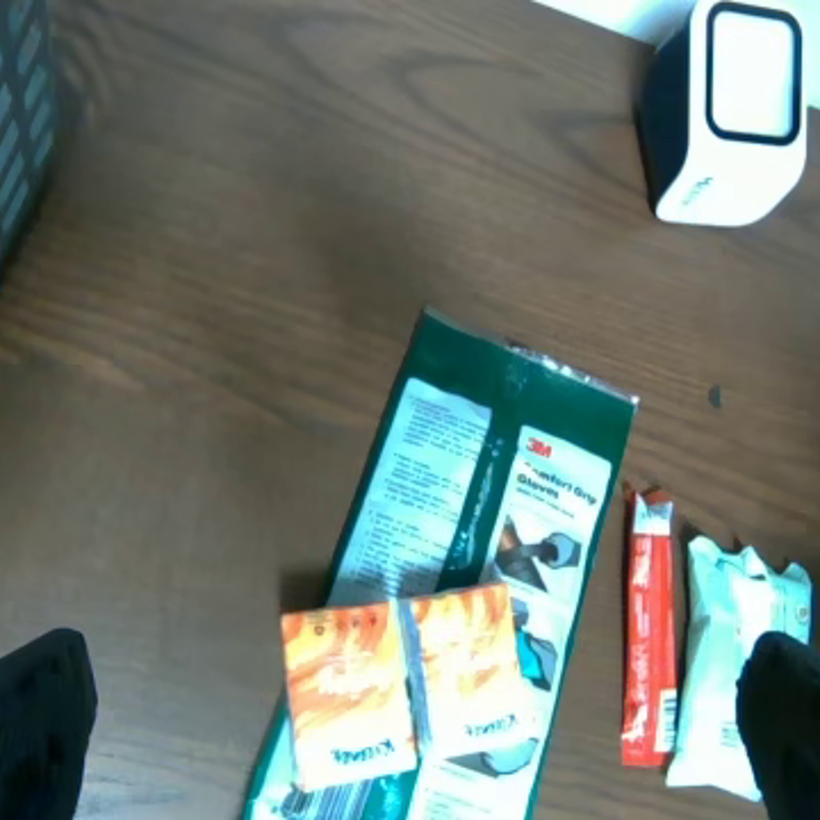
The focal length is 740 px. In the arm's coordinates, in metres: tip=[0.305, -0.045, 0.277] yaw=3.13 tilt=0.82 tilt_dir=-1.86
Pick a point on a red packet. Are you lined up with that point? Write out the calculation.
Red packet: pixel (650, 675)
Spot straight below the gripper: (239, 660)
Gap right in the image ≈ 0.217 m
Gap up in the image ≈ -0.005 m
Image right, in the arm's axes = (cos(yaw), sin(yaw)) = (cos(3.13), sin(3.13)) = (-1.000, 0.012)
Image up, in the arm's axes = (-sin(yaw), cos(yaw)) = (-0.012, -1.000)
Move = gap right * image right + gap up * image up = 0.217 * (-1.000, 0.012) + (-0.005) * (-0.012, -1.000) = (-0.217, 0.008) m
Target = tip + move = (0.305, -0.045) + (-0.217, 0.008) = (0.088, -0.037) m
Length of the move = sqrt((-0.217)^2 + 0.008^2) = 0.217 m
Lined up (within 0.02 m)? 0.217 >= 0.02, so no
